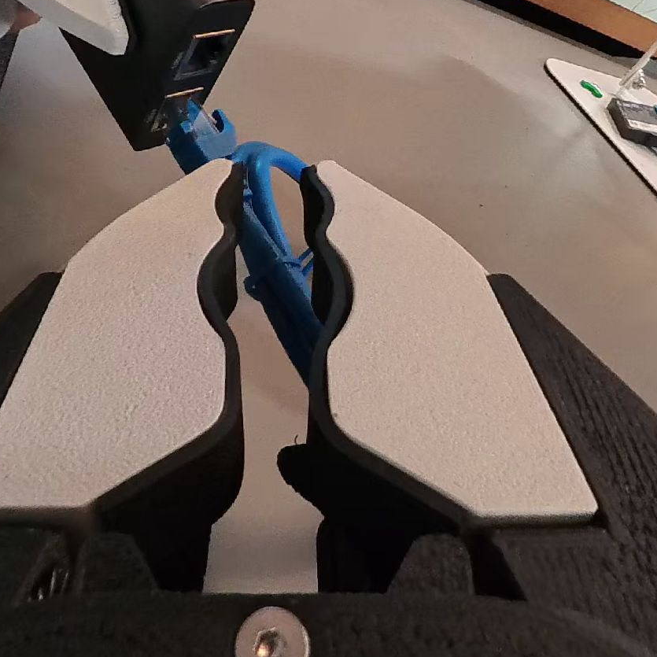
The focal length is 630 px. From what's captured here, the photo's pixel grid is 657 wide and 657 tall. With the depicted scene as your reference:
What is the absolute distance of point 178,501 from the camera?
7.3cm

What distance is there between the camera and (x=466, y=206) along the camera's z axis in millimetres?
331

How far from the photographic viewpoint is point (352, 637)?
0.056 metres

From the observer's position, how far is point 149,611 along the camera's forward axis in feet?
0.185

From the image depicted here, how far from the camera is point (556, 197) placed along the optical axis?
1.266ft

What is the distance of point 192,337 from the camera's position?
85 millimetres

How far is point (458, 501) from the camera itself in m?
0.070

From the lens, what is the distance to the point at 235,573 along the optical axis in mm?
172
